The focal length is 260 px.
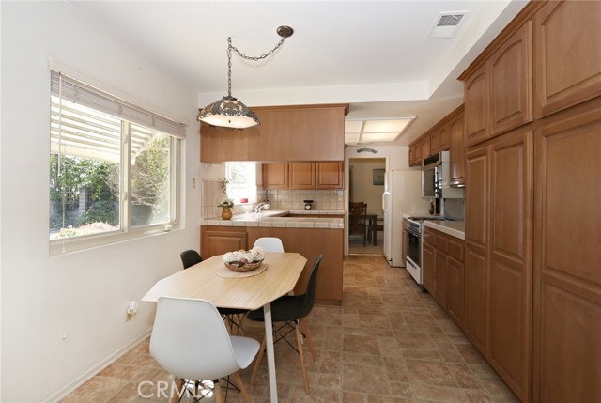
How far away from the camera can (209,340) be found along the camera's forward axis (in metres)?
1.11

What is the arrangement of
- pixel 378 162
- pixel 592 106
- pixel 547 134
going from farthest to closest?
1. pixel 378 162
2. pixel 547 134
3. pixel 592 106

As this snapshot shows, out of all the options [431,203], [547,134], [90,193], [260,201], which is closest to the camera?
[547,134]

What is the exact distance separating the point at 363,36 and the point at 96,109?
200cm

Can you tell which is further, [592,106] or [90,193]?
[90,193]

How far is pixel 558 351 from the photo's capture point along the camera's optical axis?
125 cm

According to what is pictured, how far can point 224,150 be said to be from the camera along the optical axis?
315cm

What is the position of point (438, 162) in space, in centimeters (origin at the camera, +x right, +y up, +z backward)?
(181, 52, -348)

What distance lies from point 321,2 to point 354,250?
17.0ft

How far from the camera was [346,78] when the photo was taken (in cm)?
270

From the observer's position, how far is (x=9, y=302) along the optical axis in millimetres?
1359

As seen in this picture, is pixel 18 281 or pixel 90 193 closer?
pixel 18 281

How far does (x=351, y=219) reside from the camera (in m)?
6.28

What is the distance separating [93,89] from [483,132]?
2754mm

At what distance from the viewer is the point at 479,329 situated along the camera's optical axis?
1.97m

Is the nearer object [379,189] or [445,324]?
[445,324]

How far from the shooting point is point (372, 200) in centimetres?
870

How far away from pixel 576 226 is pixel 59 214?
9.06ft

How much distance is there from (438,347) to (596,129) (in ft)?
6.13

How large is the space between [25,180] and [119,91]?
912 mm

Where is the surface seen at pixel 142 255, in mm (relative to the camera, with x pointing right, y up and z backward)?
(-1361, -460, -2271)

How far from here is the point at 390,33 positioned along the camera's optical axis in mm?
1950

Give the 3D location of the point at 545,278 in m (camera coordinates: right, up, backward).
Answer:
(1.23, -0.39, -1.33)
